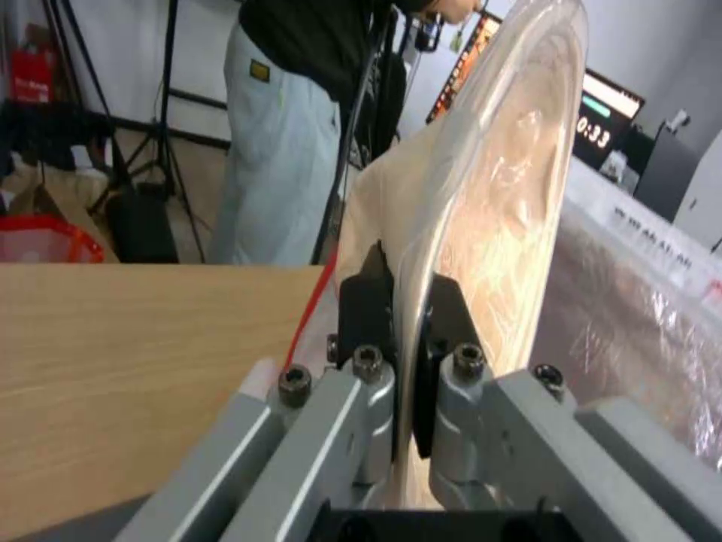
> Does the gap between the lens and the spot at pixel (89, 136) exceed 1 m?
Yes.
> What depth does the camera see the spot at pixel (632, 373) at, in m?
About 0.26 m.
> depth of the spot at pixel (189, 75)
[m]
About 2.27 m.
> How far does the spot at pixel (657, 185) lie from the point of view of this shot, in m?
About 1.55 m.
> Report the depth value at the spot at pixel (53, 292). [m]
About 0.42 m.
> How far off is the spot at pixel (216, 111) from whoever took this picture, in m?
About 2.45 m.
